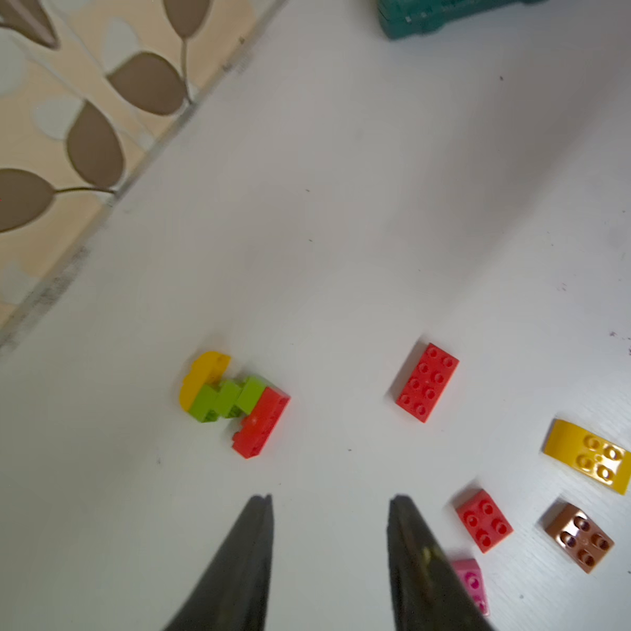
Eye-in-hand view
1. To get the red square seen at <480, 516> sliding away from the curved yellow brick seen at <211, 364>, which side of it do I hit, right or left, camera view?
Left
2. The gripper is over the brown square seen at <579, 535> and must go to the curved yellow brick seen at <211, 364>. Which way across the image should it move, left or right?
Left
3. Suppose a tracker confused the two and placed the brown square seen at <579, 535> at the red square seen at <480, 516>'s location. In the image, is its error toward the left or right?
Left
4. Which of the curved yellow brick seen at <211, 364> or the red square seen at <480, 516> leaves more empty space between itself and the bottom of the image?
The curved yellow brick
